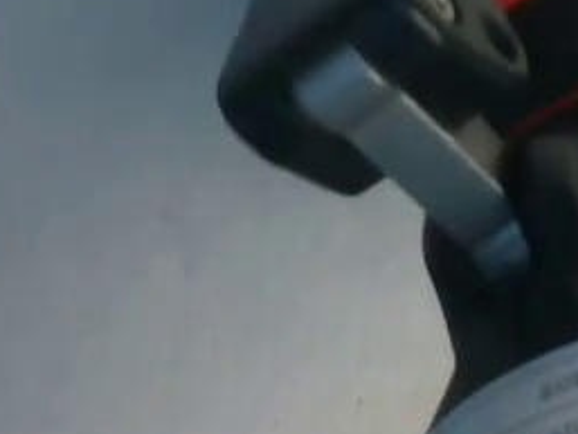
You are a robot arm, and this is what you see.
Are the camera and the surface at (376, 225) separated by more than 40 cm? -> nope
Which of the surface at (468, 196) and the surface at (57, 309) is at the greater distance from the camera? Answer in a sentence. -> From the camera's viewpoint, the farther of the surface at (468, 196) and the surface at (57, 309) is the surface at (57, 309).
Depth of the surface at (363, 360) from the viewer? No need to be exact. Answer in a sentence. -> The surface at (363, 360) appears at a camera distance of 36 cm.
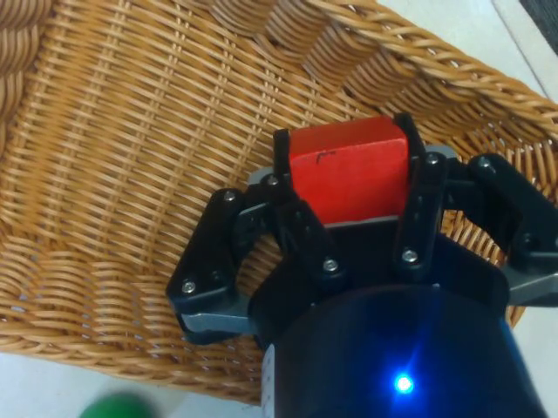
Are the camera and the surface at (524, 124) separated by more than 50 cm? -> nope
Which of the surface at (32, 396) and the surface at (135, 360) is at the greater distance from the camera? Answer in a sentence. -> From the camera's viewpoint, the farther of the surface at (32, 396) and the surface at (135, 360) is the surface at (32, 396).
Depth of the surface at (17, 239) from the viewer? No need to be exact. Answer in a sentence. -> The surface at (17, 239) appears at a camera distance of 26 cm.
